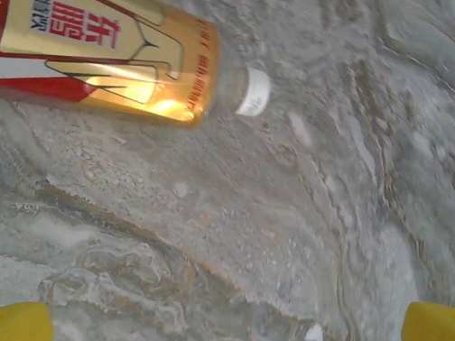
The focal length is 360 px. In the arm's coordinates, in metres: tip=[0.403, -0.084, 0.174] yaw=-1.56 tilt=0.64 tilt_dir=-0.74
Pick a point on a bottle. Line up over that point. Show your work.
Bottle: at (52, 39)
Spot straight below the gripper: (119, 243)
Offset right in the image ≈ -0.040 m
Offset up in the image ≈ 0.100 m
Image right, in the arm's axes = (cos(yaw), sin(yaw)) = (cos(-1.56), sin(-1.56)) = (0.011, -1.000)
Image up, in the arm's axes = (-sin(yaw), cos(yaw)) = (1.000, 0.011)
Move = offset right × image right + offset up × image up = -0.040 × (0.011, -1.000) + 0.100 × (1.000, 0.011) = (0.100, 0.041) m
New position = tip + move = (0.403, -0.084) + (0.100, 0.041) = (0.503, -0.043) m
Distance to move = √(0.100² + 0.041²) = 0.108 m
Lined up before the move (within 0.02 m)? 0.108 ≥ 0.02, so no
